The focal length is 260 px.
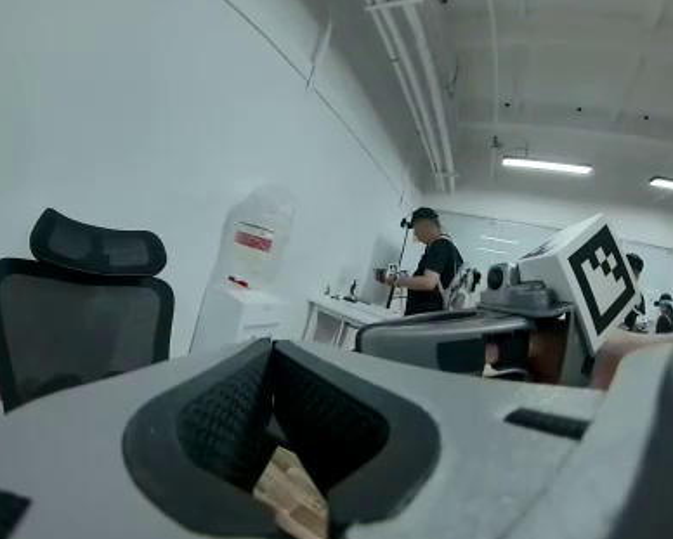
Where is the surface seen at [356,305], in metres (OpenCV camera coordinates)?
(0.179, 0.323, 2.406)

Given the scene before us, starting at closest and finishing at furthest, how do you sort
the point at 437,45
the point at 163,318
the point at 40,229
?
the point at 40,229 → the point at 163,318 → the point at 437,45

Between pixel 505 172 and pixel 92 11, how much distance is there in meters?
5.47

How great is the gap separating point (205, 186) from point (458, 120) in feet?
13.01

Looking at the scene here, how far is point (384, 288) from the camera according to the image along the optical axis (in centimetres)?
320.7

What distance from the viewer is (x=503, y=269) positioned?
0.21 m

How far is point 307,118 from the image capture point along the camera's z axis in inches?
58.15

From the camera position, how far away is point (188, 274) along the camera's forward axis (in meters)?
1.03

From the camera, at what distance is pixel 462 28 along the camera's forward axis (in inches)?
82.28

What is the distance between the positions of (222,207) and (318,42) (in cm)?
133.6

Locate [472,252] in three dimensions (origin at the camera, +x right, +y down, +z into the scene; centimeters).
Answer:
(237.1, -23.5, 456.4)

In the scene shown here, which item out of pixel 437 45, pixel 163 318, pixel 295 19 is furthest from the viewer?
pixel 437 45

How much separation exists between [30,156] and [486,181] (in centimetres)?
547.4

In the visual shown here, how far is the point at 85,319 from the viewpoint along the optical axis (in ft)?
1.55

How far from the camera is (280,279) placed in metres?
1.65

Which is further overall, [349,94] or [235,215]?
[349,94]

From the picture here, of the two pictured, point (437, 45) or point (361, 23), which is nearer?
point (361, 23)

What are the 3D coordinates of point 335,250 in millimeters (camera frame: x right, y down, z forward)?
(-4, -157, 2223)

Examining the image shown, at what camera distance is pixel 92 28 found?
36.4 centimetres

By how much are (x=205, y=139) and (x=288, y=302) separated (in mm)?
1207

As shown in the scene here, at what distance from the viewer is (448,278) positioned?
2120 mm

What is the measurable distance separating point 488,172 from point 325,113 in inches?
154.61
